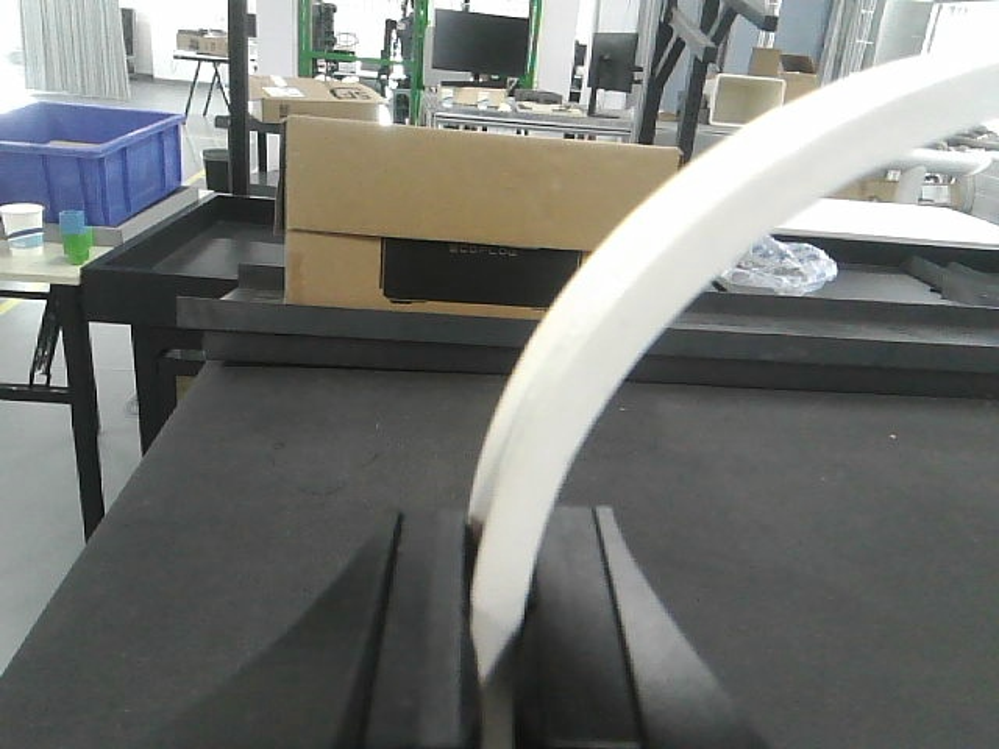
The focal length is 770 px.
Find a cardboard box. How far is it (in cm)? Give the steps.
Position in the image: (456, 222)
Edges: (468, 315), (483, 133)
Apparent size = sqrt((483 - 468)^2 + (315 - 133)^2) = 183 px
Actual size ≈ 21.5 cm
Distance from the camera = focal length * actual size / apparent size = 770 * 21.5 / 183 = 90.5 cm
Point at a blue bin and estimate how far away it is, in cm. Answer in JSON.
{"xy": [105, 163], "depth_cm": 139.9}
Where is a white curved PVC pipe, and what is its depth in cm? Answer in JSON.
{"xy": [820, 141], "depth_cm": 8.0}
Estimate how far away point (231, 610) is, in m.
0.551
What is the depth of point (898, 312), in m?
1.237
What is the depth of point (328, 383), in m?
0.898
